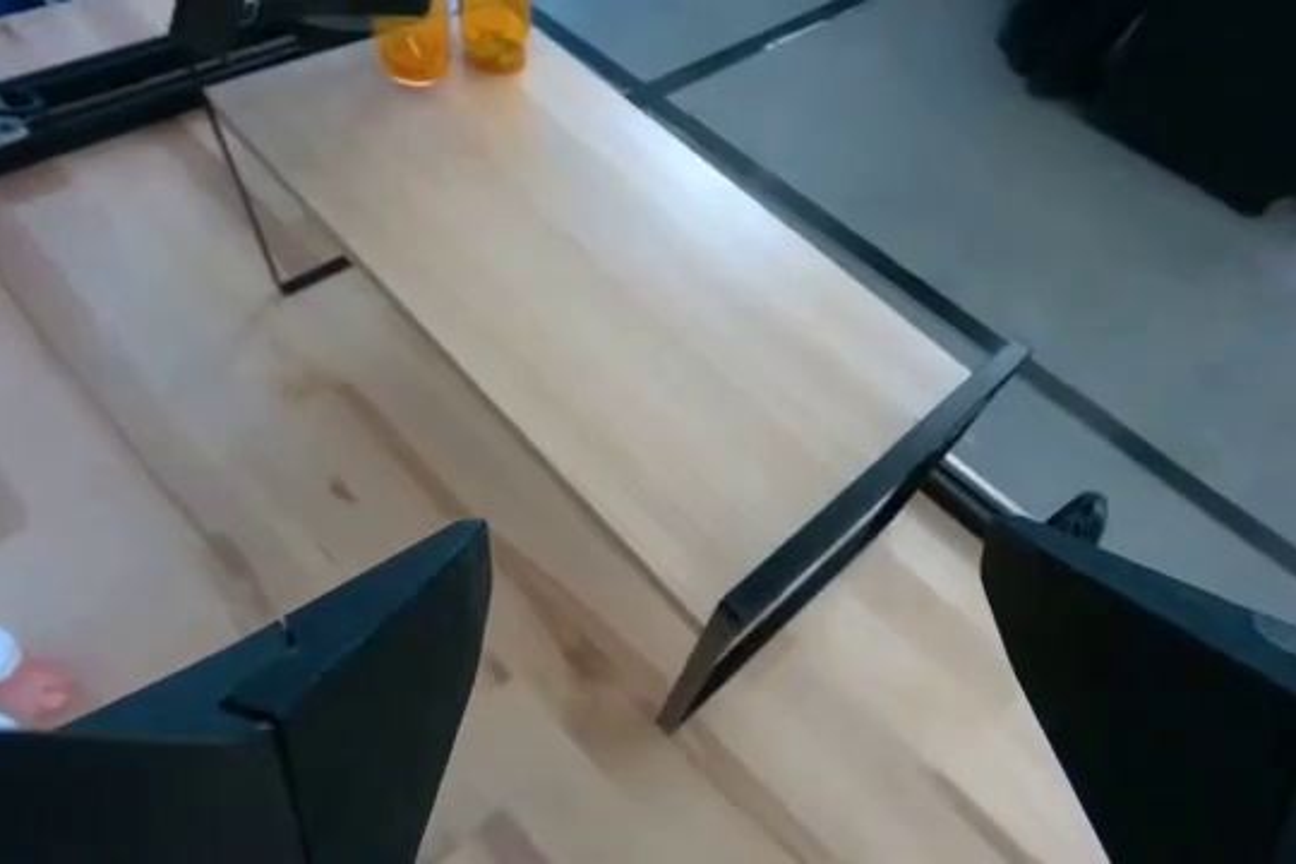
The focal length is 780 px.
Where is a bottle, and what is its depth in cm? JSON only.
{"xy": [411, 37], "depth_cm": 40.3}
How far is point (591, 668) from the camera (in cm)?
42.2
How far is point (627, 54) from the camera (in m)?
2.224
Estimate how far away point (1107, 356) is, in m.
1.832
